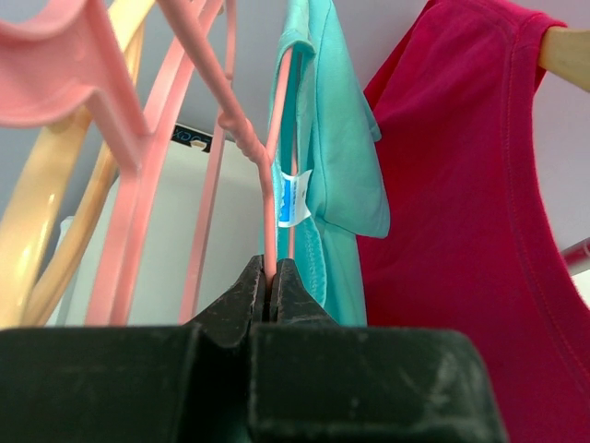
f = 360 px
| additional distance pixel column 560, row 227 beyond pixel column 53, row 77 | 18.7 inches |
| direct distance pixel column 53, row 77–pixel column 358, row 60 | 16.0 inches |
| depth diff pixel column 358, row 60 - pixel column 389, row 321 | 4.0 inches |
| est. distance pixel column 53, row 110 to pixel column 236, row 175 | 21.1 inches |
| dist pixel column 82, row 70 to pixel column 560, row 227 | 25.8 inches |
